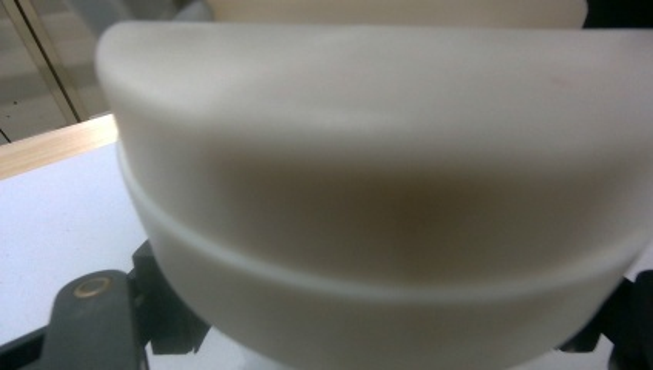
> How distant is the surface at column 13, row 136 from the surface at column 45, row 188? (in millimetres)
1175 millimetres
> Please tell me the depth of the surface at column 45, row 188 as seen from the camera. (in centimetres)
19.9 centimetres
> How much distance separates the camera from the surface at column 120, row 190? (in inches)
7.8 inches
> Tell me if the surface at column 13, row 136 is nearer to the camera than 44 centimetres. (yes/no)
no
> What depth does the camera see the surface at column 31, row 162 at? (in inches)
10.1 inches
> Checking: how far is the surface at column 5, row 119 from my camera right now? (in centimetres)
100.7 centimetres
